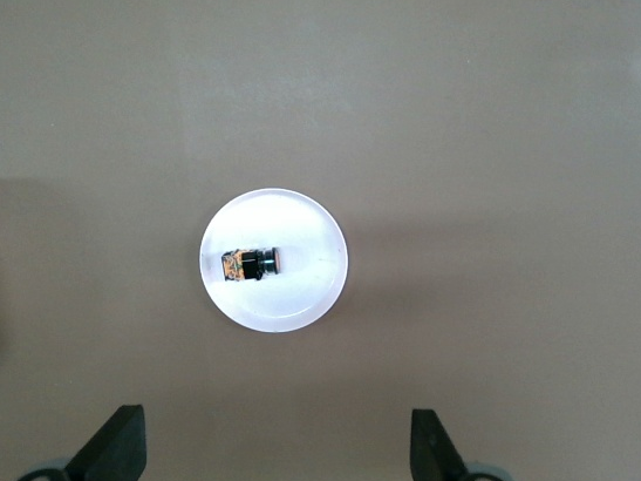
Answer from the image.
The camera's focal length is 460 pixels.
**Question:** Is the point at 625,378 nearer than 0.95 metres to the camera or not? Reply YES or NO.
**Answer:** YES

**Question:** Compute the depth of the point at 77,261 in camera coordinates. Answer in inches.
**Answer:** 22.8 inches

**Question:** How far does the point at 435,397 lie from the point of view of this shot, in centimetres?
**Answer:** 62.9 centimetres

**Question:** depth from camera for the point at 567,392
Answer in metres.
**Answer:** 0.634 metres

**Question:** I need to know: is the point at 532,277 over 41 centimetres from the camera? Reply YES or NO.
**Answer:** YES

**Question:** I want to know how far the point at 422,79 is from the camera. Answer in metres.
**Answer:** 0.553 metres

